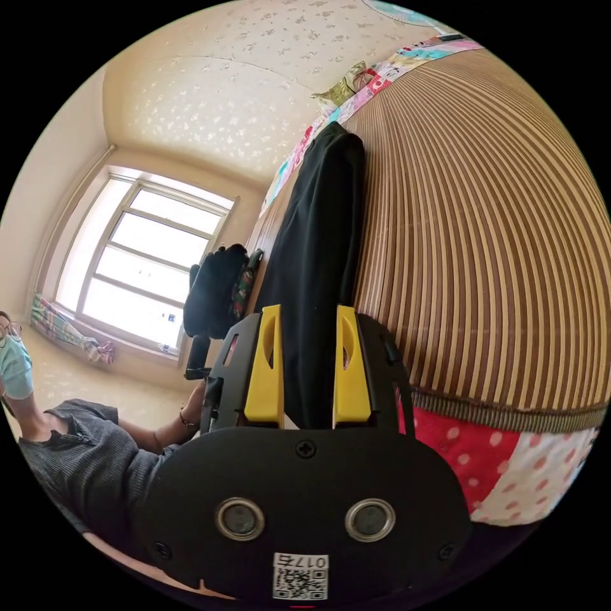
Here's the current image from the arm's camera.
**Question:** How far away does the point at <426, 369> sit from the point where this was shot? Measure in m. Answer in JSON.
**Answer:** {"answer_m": 0.130}

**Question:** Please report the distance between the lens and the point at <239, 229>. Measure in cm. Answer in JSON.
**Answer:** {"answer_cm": 201.7}

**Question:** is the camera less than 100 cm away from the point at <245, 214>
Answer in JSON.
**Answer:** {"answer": false}

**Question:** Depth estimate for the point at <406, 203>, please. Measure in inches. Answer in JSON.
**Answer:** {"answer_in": 7.4}

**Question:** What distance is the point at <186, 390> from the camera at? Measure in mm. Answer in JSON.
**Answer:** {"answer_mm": 1751}

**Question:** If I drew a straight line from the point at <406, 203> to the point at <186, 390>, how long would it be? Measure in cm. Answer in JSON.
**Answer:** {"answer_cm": 246.9}

